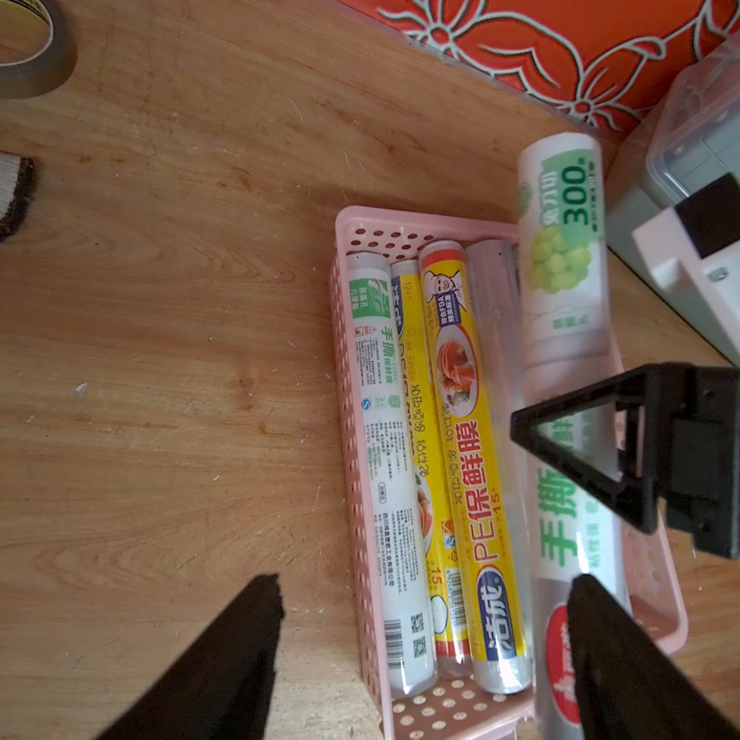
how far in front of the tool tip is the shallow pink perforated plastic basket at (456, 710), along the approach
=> 8.0 centimeters.
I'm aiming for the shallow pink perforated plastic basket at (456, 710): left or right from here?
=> Right.
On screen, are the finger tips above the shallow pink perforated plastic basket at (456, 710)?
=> Yes.
